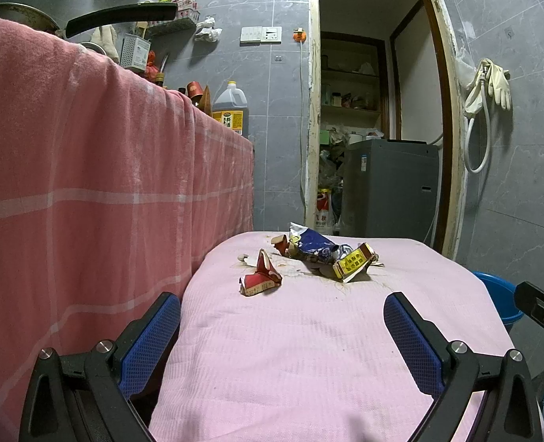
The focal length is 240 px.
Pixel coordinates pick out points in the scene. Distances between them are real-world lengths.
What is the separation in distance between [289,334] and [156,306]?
0.501ft

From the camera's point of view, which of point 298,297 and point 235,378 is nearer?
point 235,378

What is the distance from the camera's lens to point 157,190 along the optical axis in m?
0.24

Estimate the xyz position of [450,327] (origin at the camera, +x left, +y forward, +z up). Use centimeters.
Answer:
(-18.9, 18.8, -11.3)

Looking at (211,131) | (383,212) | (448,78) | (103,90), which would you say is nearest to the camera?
(103,90)

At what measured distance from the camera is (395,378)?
143 mm

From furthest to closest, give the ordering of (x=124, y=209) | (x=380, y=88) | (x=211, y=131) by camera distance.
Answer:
1. (x=380, y=88)
2. (x=211, y=131)
3. (x=124, y=209)

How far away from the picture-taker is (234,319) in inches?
9.11

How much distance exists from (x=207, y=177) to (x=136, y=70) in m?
0.76

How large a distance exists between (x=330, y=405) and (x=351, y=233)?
1.50 m

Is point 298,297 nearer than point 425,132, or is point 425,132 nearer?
point 298,297

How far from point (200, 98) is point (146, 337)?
902 millimetres

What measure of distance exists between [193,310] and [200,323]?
2.8 centimetres

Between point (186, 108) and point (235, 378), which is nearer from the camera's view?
point (235, 378)

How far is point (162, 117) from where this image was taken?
0.23m

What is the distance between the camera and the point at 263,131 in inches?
35.07

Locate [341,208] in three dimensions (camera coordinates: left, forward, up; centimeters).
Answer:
(-54.3, 185.6, 9.7)

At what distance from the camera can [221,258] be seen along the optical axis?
0.39m

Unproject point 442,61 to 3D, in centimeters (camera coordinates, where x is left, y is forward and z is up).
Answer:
(-87.0, 81.7, 83.7)

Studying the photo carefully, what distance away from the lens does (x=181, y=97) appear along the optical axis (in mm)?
261

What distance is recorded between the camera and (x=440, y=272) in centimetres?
31.7

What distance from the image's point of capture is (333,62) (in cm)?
193.0

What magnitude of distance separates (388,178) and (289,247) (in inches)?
42.73
